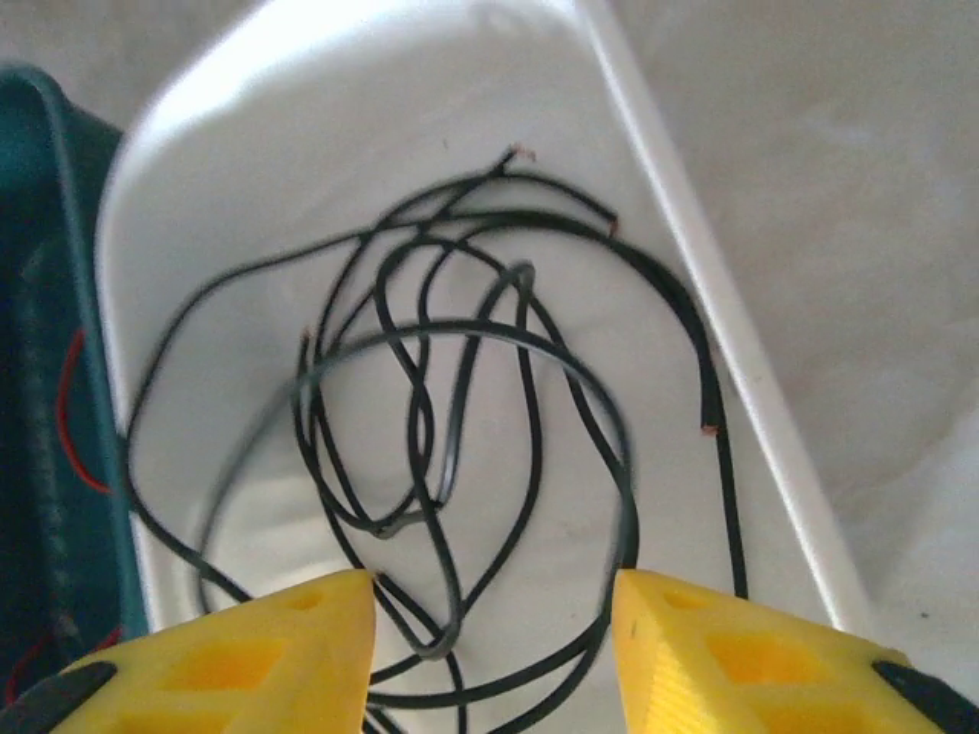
Pushing the white tray @ (325,110) from its right side in the image, would it travel toward the edge or the middle of the photo?
[1] the edge
[2] the middle
1
Sliding the camera sideways to centre the teal plastic tray @ (69,584), which way should it move, right or left?
[1] left
[2] right
1
